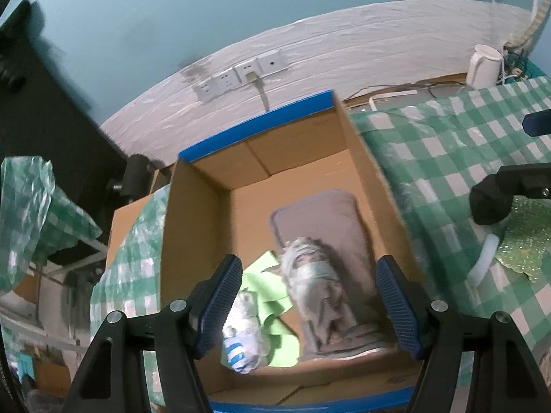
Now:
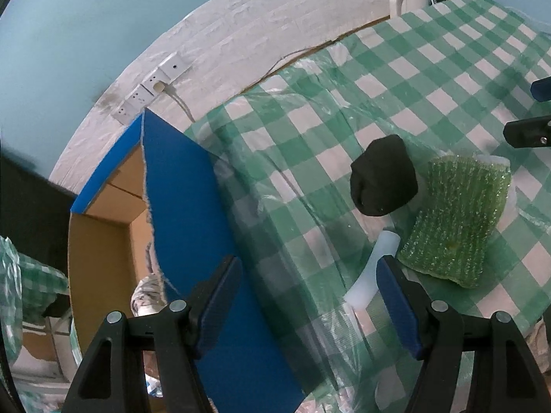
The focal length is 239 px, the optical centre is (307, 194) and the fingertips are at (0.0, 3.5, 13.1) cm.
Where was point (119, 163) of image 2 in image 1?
[274, 128]
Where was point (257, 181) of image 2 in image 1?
[406, 183]
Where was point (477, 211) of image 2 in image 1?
[541, 231]
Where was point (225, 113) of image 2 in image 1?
[369, 121]
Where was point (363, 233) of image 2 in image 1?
[475, 235]
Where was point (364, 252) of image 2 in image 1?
[476, 247]
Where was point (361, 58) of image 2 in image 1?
[470, 113]
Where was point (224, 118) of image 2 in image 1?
[368, 125]
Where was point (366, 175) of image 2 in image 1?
[492, 195]
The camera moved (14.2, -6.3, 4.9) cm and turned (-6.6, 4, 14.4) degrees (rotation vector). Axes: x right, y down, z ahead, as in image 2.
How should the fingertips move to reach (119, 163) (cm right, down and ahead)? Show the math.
Same point in image 1: (274, 128)
Lens distortion: too large to triangulate
Depth by eye ~ 22.0 cm
Right of the camera ~ -22.6 cm
Down from the camera ~ -3.8 cm
From the fingertips = (right, down, depth) - fingertips = (-22.6, -3.8, 22.0) - (0.0, 3.5, 13.1) = (-22.6, -7.3, 8.9) cm
Between the fingers? no
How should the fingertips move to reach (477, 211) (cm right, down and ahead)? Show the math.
Same point in image 1: (541, 231)
Lens distortion: too large to triangulate
Depth by eye ~ 15.7 cm
Right of the camera ~ 13.7 cm
Down from the camera ~ 1.4 cm
From the fingertips = (right, down, depth) - fingertips = (13.7, 1.4, 15.7) - (0.0, 3.5, 13.1) = (13.7, -2.1, 2.6) cm
Between the fingers? no
